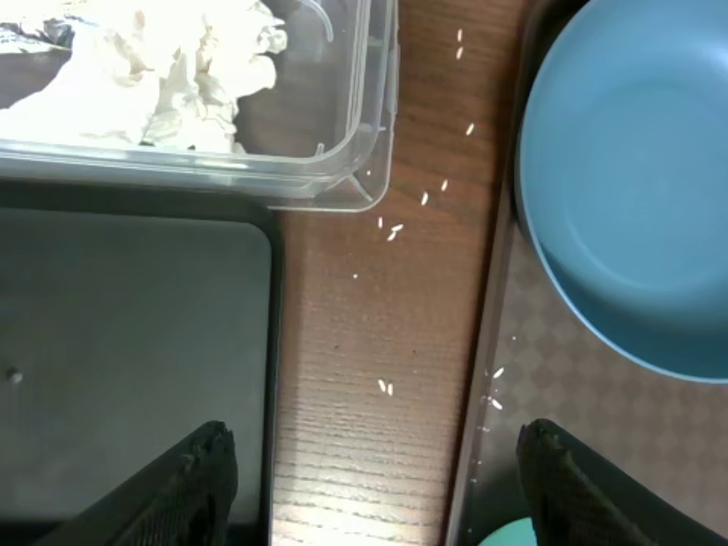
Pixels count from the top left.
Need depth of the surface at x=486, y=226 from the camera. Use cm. 26.8 centimeters
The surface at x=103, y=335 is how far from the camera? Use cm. 24.9 centimeters
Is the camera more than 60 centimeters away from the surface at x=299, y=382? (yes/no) no
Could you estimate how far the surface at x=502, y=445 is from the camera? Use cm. 26.6 centimeters
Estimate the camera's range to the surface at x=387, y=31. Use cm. 25.9 centimeters
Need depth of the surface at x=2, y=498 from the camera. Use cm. 24.5 centimeters
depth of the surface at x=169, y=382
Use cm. 25.2 centimeters
